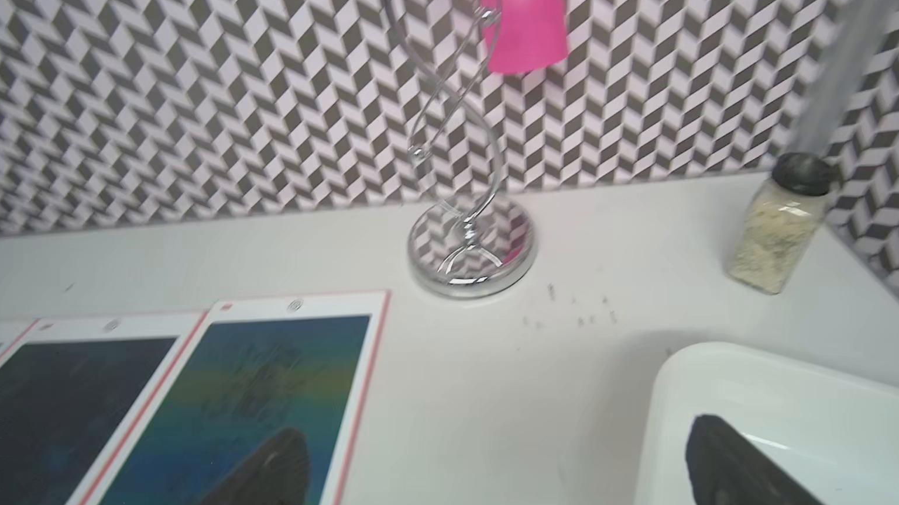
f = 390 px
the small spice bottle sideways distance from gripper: 27.3 cm to the right
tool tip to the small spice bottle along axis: 23.5 cm
